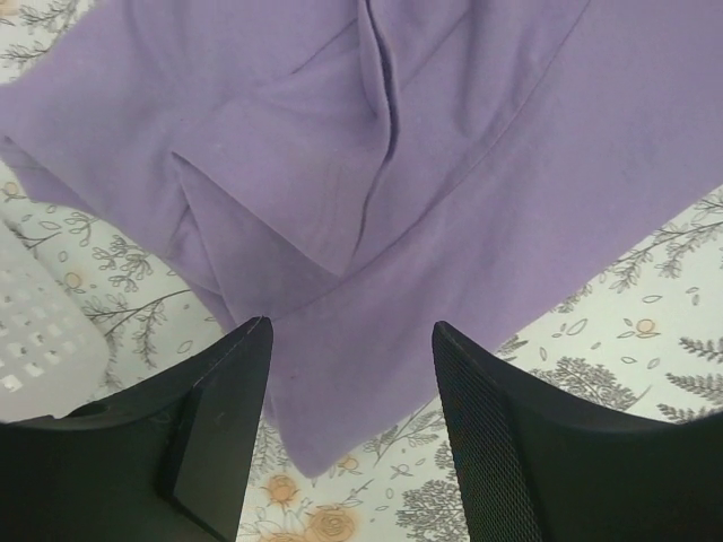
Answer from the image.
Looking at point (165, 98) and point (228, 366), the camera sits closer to point (228, 366).
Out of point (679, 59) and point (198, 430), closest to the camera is point (198, 430).
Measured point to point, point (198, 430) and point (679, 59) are 0.223m apart.
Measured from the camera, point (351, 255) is 0.212m away.
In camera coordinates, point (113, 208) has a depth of 0.205m.
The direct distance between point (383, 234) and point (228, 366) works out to 0.123m.
